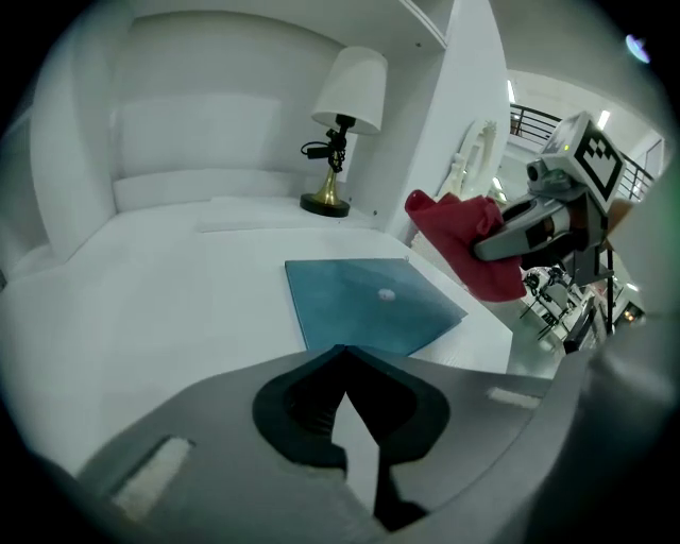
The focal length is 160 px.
Range to the notebook @ column 372, row 303? Report lengths in m. Around 0.168 m.
Quick one: depth of point column 469, row 301? Report lengths in m. Somewhere near 0.243 m.
Judging from the image, how far is point column 469, row 301 from the notebook @ column 372, row 303? Report lengths in m. Best guess: 0.210 m.
Is the separation between point column 330, row 193 and the camera under 0.5 m? Yes
In this picture, how far from the camera is point column 327, row 202? Report lengths in m. Roughly 0.367 m from the viewpoint.
does the camera sit more than 0.16 m from point column 344, row 244 Yes
Camera distance of point column 357, row 301? Report lengths in m. I'd estimate 0.165 m.
